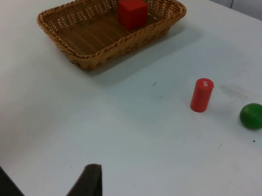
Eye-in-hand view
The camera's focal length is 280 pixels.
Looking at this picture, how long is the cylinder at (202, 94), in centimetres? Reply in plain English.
6.6 cm or so.
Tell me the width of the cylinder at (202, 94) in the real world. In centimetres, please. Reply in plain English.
About 2.8 cm.
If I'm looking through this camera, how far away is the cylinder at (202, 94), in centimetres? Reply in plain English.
Approximately 48.1 cm.
